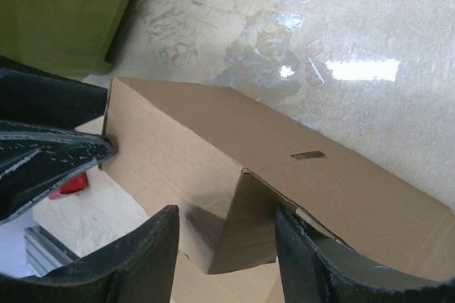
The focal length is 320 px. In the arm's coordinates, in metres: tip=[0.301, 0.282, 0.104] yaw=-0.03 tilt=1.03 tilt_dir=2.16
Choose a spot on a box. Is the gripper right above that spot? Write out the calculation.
Box: pixel (204, 149)
Going straight down, the gripper lands at: (225, 211)
Error right in the image ≈ 0.003 m
Error up in the image ≈ 0.029 m
Image right, in the arm's axes = (cos(yaw), sin(yaw)) = (cos(-0.03), sin(-0.03)) = (1.000, -0.030)
Image up, in the arm's axes = (-sin(yaw), cos(yaw)) = (0.030, 1.000)
Move = error right × image right + error up × image up = 0.003 × (1.000, -0.030) + 0.029 × (0.030, 1.000) = (0.004, 0.029) m
Goal = tip + move = (0.301, 0.282) + (0.004, 0.029) = (0.305, 0.311) m
Length of the move = √(0.004² + 0.029²) = 0.029 m
Lined up (within 0.02 m)? 0.029 ≥ 0.02, so no
